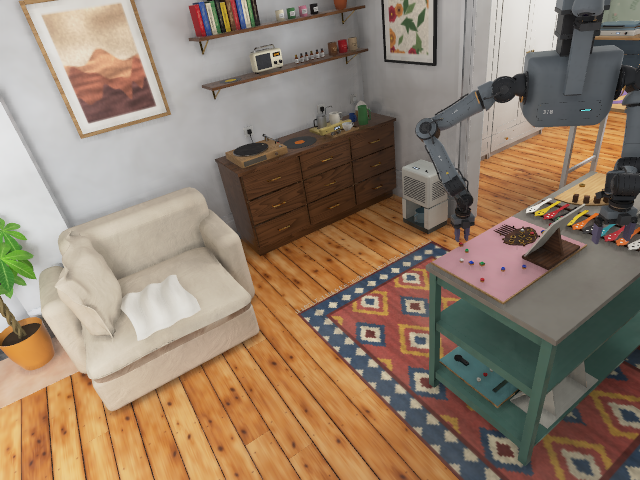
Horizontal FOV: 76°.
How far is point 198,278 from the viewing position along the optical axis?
2.674 metres

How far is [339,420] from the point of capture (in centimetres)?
220.0

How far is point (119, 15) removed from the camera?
2795mm

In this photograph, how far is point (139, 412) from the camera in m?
2.422

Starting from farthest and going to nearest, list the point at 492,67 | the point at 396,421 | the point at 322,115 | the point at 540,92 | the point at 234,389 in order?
1. the point at 492,67
2. the point at 322,115
3. the point at 234,389
4. the point at 396,421
5. the point at 540,92

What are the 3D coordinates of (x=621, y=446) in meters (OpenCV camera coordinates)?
(1.381, 0.946, 1.891)

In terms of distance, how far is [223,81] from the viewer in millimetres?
3254

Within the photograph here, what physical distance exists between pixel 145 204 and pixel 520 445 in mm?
2704

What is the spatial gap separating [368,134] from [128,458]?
3.000 metres

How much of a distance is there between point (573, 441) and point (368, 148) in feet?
8.827

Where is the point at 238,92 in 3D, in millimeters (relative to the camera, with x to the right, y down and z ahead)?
(-681, -1233, 3451)

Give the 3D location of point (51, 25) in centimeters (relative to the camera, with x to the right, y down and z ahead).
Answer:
(-170.5, -136.2, 262.2)

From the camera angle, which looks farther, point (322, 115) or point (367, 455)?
point (322, 115)

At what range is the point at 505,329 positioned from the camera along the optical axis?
193.6cm

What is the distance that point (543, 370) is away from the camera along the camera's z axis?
1.550 meters

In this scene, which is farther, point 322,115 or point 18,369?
point 322,115

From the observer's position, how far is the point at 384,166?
400.1cm

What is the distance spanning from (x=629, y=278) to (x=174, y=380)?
2456 mm

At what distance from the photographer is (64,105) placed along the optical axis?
2.830 metres

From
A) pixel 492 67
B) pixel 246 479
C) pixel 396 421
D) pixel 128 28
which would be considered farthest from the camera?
pixel 492 67

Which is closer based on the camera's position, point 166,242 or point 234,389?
point 234,389

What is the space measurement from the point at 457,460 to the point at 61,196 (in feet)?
10.107

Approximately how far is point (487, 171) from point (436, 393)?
298.0 cm
